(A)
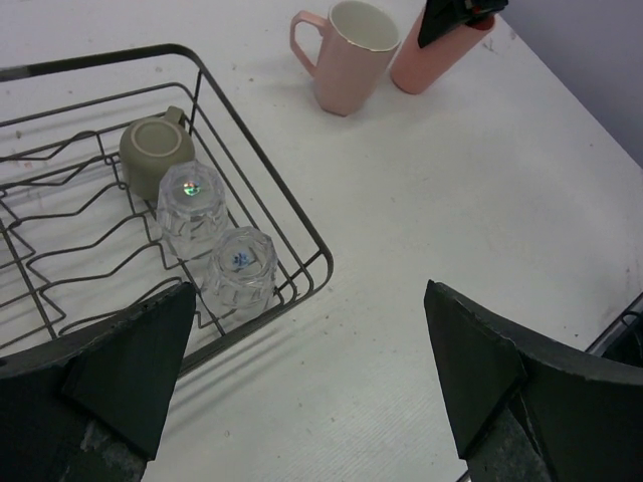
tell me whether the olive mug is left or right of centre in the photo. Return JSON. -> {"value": "left"}
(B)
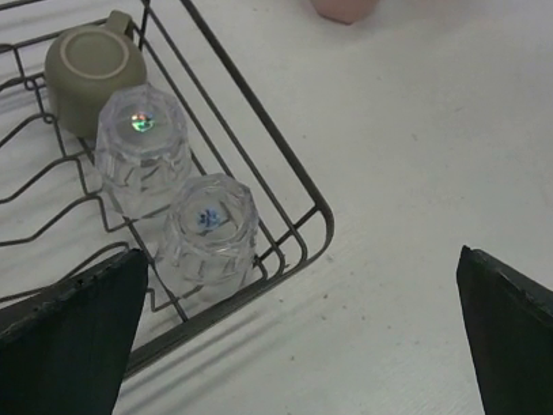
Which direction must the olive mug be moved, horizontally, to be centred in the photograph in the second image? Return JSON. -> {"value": "right"}
